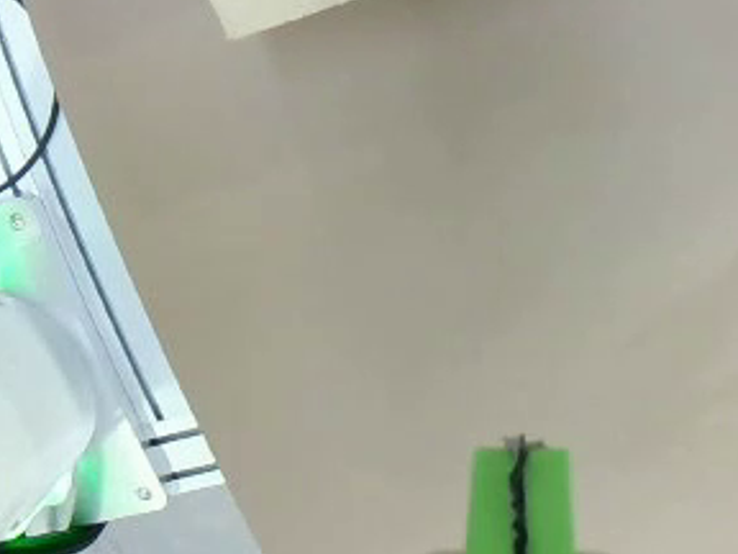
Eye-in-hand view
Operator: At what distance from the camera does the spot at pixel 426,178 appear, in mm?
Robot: 393 mm
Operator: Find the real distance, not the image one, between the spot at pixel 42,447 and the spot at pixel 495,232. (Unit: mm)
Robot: 326 mm
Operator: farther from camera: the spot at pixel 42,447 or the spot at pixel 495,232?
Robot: The spot at pixel 42,447
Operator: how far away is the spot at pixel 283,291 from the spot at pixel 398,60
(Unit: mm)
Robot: 117 mm
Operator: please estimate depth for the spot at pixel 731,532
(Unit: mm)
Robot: 443 mm
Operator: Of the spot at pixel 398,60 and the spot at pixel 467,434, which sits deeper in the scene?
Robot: The spot at pixel 467,434
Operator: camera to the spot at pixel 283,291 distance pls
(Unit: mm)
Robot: 417 mm
